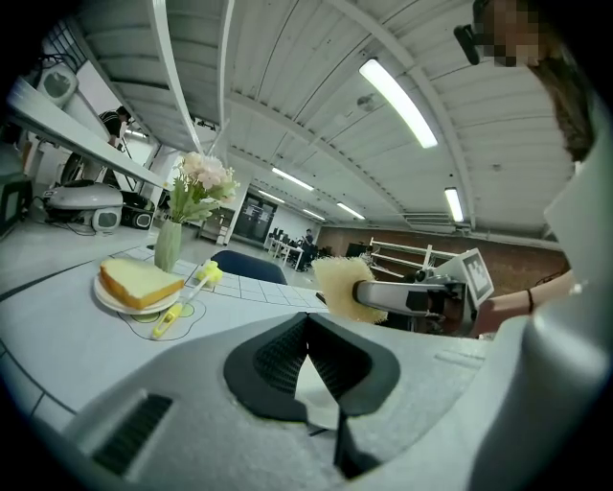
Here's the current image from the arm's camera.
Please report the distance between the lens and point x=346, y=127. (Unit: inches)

Approx. 76.5 inches

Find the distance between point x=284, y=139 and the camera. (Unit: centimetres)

Approx. 267.4 centimetres

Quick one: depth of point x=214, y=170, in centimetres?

Approx. 25.0 centimetres

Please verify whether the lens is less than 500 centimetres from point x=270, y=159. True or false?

True

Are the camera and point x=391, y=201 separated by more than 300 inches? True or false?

False

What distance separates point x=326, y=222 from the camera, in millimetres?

Approx. 5267 millimetres

